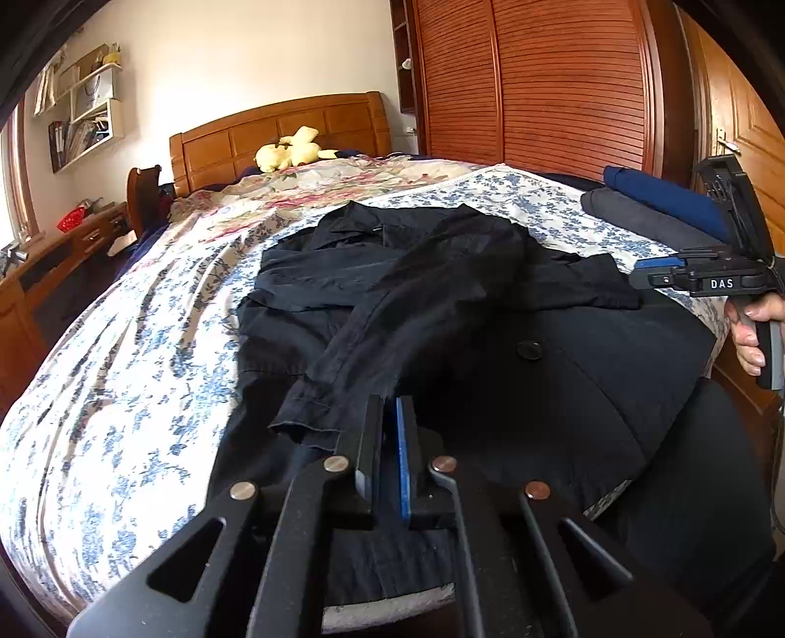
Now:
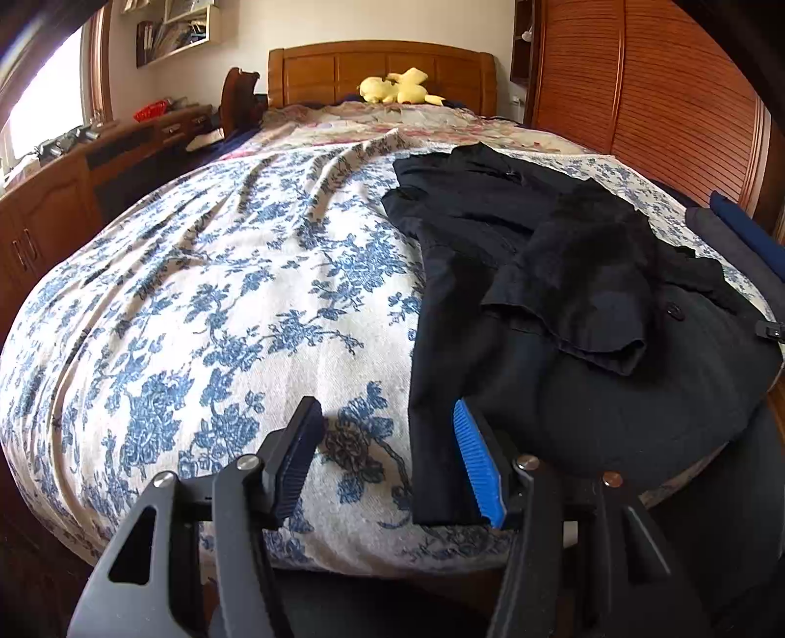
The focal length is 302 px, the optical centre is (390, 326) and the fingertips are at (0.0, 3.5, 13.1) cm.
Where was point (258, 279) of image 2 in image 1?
[141, 418]
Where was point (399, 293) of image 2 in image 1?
[218, 425]
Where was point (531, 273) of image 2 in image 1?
[316, 379]
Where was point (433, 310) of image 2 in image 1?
[224, 445]
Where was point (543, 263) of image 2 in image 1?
[334, 361]
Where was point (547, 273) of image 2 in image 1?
[334, 372]
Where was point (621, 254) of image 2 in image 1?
[436, 303]
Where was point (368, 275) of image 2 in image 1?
[205, 406]
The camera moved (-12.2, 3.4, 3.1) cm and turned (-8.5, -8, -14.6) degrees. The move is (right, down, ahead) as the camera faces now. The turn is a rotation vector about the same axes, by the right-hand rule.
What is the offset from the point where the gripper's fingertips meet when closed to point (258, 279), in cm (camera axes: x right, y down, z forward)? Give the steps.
Same point in image 1: (141, 418)
Lens distortion: too large to triangulate
Estimated depth ≈ 22.2 cm
Right of the camera ≈ -10.5 cm
Down from the camera ≈ -3.7 cm
Offset = (right, down, depth) - fingertips = (-10.5, -3.7, 22.2) - (0.0, 3.5, 13.1) = (-10.5, -7.2, 9.1) cm
Between the fingers? no
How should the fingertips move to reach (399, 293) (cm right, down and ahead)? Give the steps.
Same point in image 1: (218, 425)
Lens distortion: too large to triangulate
Estimated depth ≈ 19.3 cm
Right of the camera = (x - centre x) · depth / focal length = (399 - 390) · 19.3 / 302 = 0.6 cm
Down from the camera = (y - centre y) · depth / focal length = (293 - 326) · 19.3 / 302 = -2.1 cm
Offset = (right, down, depth) - fingertips = (0.6, -2.1, 19.3) - (0.0, 3.5, 13.1) = (0.6, -5.6, 6.2) cm
Between the fingers? no
